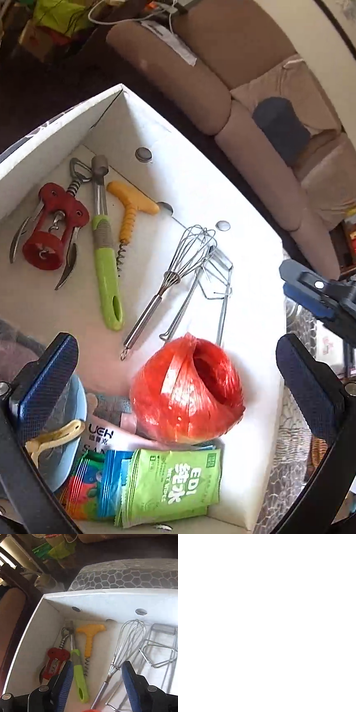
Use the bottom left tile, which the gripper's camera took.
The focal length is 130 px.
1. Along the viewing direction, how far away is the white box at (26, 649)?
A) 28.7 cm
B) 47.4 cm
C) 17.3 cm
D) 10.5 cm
A) 28.7 cm
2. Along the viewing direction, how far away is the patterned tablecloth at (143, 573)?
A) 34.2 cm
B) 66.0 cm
A) 34.2 cm
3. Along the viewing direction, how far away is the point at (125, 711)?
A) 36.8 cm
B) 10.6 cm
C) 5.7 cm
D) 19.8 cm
D) 19.8 cm
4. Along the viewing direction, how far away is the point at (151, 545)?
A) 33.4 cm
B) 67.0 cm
B) 67.0 cm
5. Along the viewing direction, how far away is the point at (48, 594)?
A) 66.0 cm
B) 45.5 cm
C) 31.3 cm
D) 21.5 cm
C) 31.3 cm
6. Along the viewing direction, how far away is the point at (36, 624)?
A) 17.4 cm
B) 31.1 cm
B) 31.1 cm
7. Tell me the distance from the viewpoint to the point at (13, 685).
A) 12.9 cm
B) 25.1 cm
B) 25.1 cm
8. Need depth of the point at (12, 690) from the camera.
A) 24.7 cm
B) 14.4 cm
A) 24.7 cm
